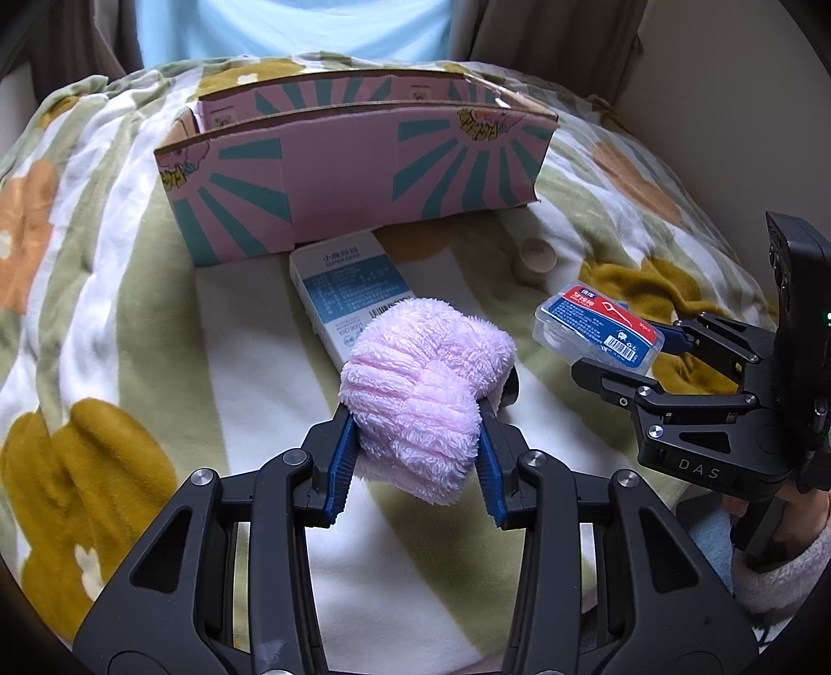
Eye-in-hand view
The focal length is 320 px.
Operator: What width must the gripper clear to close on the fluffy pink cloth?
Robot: 5.0cm.
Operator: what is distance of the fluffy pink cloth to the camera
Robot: 10.5cm.
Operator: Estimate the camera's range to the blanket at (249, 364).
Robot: 18.5cm.
